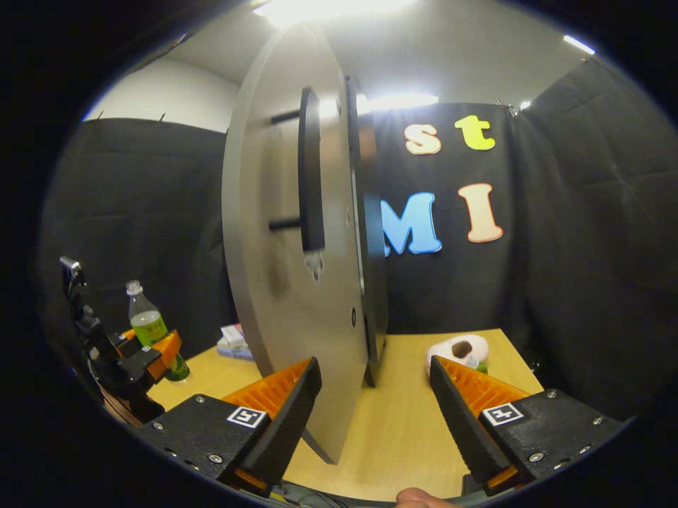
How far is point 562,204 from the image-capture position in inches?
21.08

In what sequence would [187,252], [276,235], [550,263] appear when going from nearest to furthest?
1. [276,235]
2. [550,263]
3. [187,252]

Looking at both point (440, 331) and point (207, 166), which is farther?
point (207, 166)

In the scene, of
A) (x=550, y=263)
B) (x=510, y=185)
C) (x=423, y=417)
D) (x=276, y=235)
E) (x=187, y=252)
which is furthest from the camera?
(x=187, y=252)

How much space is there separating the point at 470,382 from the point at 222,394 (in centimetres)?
67.0

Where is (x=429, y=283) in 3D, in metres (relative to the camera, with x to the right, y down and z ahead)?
(0.371, 0.142, 0.876)

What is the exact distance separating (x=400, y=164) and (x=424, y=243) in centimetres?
44.1

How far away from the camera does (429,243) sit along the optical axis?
0.885 m

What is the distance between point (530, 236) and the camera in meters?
0.702

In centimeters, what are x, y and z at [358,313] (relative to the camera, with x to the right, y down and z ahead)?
(3.5, 13.1, 42.2)

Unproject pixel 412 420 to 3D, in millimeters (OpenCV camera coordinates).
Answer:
(136, 405, 337)

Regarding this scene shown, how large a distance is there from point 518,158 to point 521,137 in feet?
0.470

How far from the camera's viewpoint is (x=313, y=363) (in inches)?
5.27

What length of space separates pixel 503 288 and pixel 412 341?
0.482m

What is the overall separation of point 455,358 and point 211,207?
4.480ft

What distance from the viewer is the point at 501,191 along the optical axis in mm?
784

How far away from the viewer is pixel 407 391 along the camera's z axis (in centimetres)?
45.1

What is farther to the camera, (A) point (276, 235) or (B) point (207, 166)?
(B) point (207, 166)

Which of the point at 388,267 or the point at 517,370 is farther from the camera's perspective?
the point at 388,267

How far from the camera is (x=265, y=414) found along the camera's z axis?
0.221 ft

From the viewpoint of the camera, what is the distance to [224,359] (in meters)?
0.669

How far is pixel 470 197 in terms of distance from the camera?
83.8 cm

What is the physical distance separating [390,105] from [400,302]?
4.039 ft
